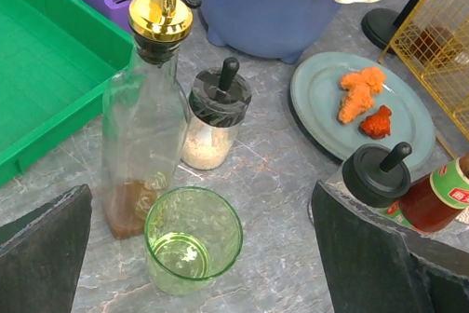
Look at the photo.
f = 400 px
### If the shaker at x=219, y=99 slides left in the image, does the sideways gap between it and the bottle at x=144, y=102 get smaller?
Yes.

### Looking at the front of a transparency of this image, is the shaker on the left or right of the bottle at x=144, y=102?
Right.

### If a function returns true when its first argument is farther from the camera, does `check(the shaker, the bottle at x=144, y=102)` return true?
Yes.

